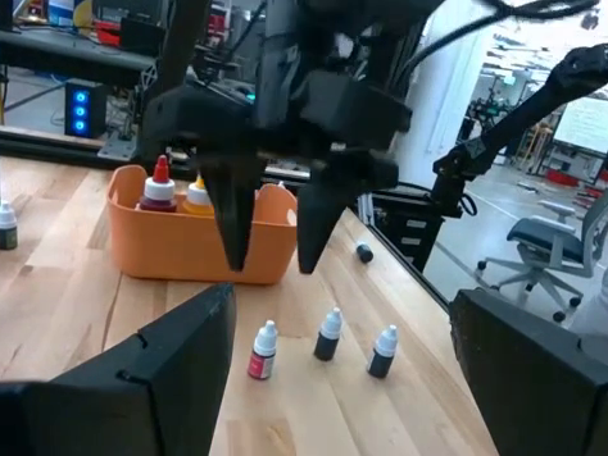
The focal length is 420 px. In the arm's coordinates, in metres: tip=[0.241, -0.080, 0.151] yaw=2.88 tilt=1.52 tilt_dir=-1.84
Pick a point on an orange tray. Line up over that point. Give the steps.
Orange tray: pixel (202, 244)
Going straight down, the gripper lands: below the image
Gap right in the image ≈ -0.092 m
Gap up in the image ≈ 0.289 m
Image right, in the arm's axes = (cos(yaw), sin(yaw)) = (cos(2.88), sin(2.88)) = (-0.966, 0.259)
Image up, in the arm's axes = (-sin(yaw), cos(yaw)) = (-0.259, -0.966)
Move = gap right × image right + gap up × image up = -0.092 × (-0.966, 0.259) + 0.289 × (-0.259, -0.966) = (0.014, -0.303) m
Goal = tip + move = (0.241, -0.080) + (0.014, -0.303) = (0.255, -0.383) m
Distance to move = √(0.014² + (-0.303)²) = 0.303 m
Lined up before the move (within 0.02 m)? 0.303 ≥ 0.02, so no
